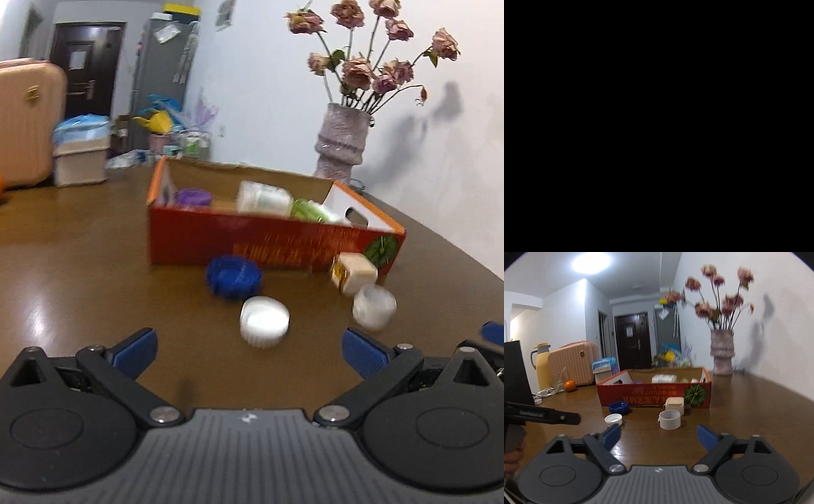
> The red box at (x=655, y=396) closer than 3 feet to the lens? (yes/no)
yes
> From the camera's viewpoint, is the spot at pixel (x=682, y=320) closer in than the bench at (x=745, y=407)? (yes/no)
no
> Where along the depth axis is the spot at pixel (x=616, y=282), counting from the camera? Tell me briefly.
Roughly 9.1 feet from the viewpoint.
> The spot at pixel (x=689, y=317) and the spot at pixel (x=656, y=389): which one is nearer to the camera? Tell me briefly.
the spot at pixel (x=656, y=389)
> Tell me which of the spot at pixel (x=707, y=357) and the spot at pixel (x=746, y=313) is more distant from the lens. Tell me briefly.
The spot at pixel (x=707, y=357).
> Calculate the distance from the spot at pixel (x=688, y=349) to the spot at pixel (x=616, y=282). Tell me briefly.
Around 8.7 feet, point to point.
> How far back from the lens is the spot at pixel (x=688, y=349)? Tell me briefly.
7.8 feet.
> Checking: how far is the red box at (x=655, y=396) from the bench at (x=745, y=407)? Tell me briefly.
About 0.8 feet.
